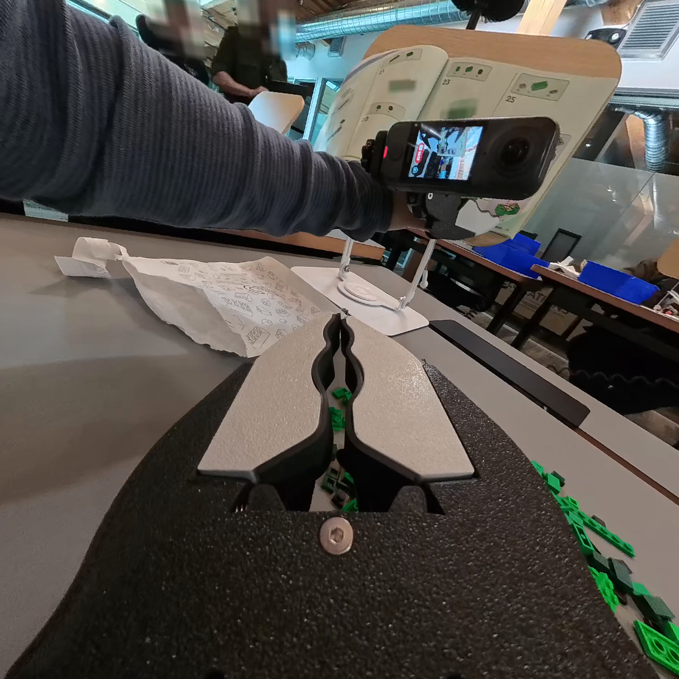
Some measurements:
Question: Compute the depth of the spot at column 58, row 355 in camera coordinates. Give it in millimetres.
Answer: ~195 millimetres

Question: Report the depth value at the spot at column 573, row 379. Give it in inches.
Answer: ~54.3 inches

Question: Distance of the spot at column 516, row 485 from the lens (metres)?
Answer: ~0.061 metres

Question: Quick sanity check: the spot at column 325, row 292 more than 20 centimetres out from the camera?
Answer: yes

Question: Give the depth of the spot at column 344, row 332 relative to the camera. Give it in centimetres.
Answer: ~11.7 centimetres

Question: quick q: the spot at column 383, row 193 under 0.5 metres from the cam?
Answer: yes

